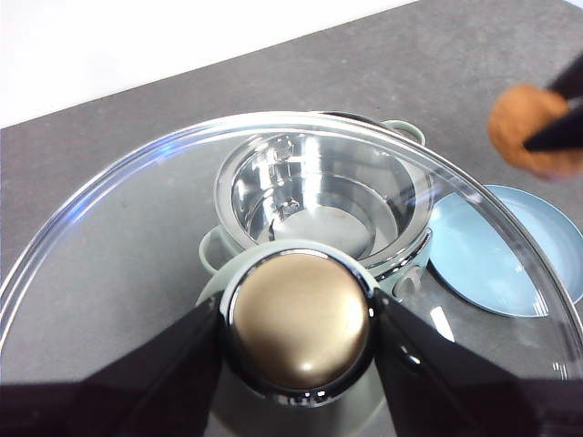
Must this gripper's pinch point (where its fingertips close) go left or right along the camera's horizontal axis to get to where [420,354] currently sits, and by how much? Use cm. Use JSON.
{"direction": "right", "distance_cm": 2.6}

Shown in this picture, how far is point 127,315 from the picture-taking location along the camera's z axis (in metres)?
0.50

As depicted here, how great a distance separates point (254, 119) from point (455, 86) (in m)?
0.68

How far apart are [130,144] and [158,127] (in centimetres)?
5.7

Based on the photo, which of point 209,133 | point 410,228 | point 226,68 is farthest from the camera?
point 226,68

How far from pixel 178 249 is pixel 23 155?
1.203 feet

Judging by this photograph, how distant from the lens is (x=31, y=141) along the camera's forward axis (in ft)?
2.36

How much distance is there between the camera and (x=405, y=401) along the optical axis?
97 millimetres

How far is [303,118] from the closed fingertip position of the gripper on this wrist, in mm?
100

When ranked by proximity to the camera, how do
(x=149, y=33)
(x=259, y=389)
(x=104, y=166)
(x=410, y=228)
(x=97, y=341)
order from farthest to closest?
(x=149, y=33) > (x=104, y=166) > (x=97, y=341) > (x=410, y=228) > (x=259, y=389)

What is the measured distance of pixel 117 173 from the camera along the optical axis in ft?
0.56

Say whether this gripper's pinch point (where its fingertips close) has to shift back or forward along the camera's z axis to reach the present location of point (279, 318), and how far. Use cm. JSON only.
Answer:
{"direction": "back", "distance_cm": 2.8}

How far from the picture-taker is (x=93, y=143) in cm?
70.9

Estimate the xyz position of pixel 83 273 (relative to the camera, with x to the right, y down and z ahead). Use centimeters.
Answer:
(-28.0, 7.1, 54.2)

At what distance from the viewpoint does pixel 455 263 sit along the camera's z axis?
52.5 centimetres

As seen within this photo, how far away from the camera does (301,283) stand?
0.357 ft

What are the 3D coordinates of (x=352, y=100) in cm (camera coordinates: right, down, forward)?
(9.9, -21.6, 75.2)

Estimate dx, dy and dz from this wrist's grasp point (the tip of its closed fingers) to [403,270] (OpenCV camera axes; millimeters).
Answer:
(101, 23, 267)

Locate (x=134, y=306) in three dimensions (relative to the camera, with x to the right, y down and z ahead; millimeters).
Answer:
(-201, 107, 510)

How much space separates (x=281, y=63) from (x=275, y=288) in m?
0.80

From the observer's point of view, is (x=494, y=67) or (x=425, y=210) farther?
(x=494, y=67)

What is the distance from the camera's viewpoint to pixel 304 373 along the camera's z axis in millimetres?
99

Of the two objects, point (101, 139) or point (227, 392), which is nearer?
point (227, 392)

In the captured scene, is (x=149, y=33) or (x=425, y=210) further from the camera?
(x=149, y=33)

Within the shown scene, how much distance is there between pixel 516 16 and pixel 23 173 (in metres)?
1.02

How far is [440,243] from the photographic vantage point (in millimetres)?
542

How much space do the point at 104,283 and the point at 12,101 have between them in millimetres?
421
